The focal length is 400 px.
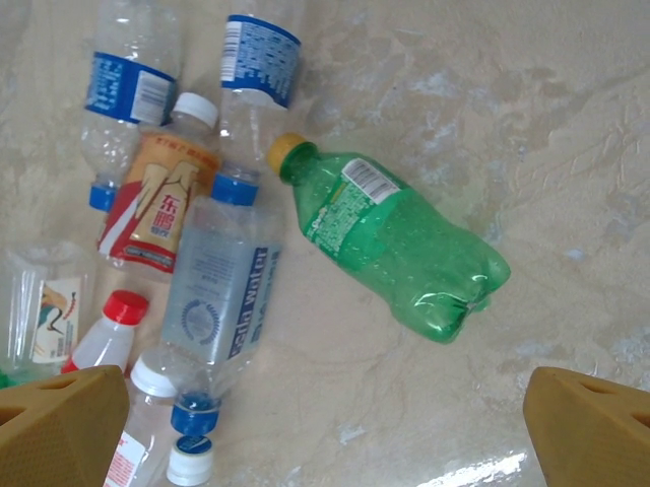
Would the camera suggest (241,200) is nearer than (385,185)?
No

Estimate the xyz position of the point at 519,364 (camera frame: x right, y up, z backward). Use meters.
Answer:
(0.117, -0.074, -0.236)

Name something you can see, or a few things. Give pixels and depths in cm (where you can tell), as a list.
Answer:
- blue-labelled water bottle [217, 299]
- tan-labelled bottle [164, 198]: 26.3 cm

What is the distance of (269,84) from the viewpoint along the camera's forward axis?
24.0 cm

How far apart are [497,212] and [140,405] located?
0.283 metres

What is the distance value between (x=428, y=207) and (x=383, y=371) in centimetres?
11.7

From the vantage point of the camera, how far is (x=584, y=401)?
0.239 feet

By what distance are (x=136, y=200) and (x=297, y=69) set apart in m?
0.144

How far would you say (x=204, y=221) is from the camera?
0.822ft

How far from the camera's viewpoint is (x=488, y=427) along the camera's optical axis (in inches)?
9.54

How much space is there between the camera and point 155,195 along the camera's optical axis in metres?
0.261

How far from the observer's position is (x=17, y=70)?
39.4cm

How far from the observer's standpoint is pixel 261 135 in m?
0.256

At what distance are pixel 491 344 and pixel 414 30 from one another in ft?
0.668

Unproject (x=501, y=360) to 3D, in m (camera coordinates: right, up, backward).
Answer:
(0.108, -0.072, -0.240)

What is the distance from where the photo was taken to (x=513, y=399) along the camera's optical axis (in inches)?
9.34

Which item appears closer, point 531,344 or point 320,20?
point 531,344
